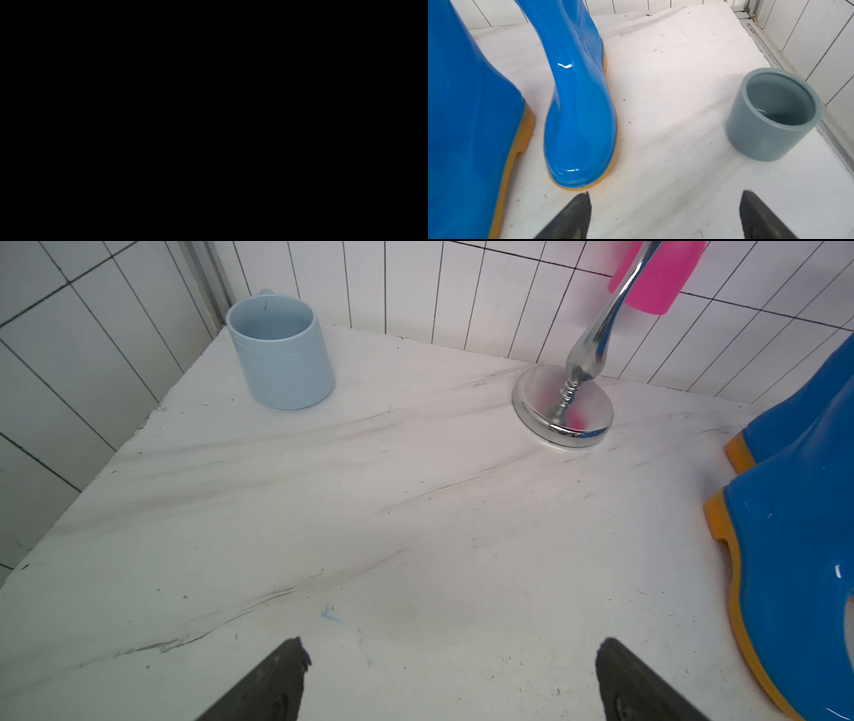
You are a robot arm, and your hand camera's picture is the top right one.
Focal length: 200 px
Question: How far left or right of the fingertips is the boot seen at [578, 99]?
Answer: 9.3 cm left

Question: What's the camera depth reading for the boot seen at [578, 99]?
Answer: about 20.9 cm

